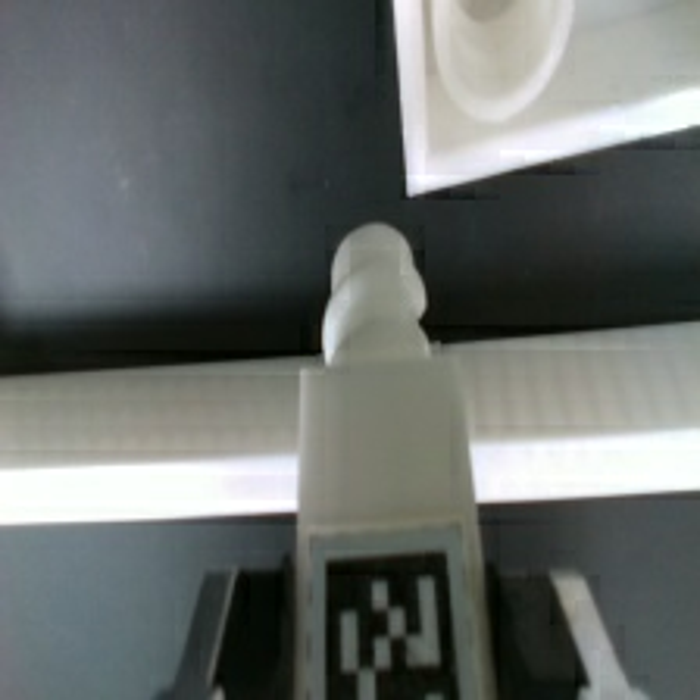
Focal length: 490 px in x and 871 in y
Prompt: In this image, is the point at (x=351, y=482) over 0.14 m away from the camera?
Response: no

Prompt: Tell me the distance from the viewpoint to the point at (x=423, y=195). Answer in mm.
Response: approx. 177 mm

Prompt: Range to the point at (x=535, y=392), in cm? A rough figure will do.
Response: approx. 19 cm

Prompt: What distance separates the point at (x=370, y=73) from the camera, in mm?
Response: approx. 159 mm

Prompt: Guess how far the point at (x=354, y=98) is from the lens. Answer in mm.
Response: approx. 163 mm

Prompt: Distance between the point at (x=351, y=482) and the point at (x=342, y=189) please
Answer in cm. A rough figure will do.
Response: approx. 11 cm

